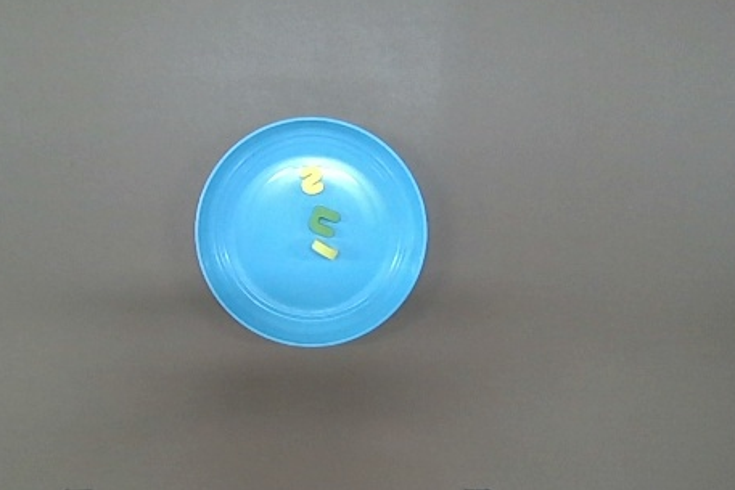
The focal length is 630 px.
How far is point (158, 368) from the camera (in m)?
0.576
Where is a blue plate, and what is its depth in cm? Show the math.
Position in the image: (309, 230)
Edges: (229, 313), (391, 151)
Span in pixels = √((391 - 229)² + (313 - 151)²) = 229 px
Actual span ≈ 19.6 cm
Depth = focal length · actual span / span in pixels = 630 · 19.6 / 229 = 53.9 cm
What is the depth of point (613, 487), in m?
0.600
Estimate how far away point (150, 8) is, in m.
0.523
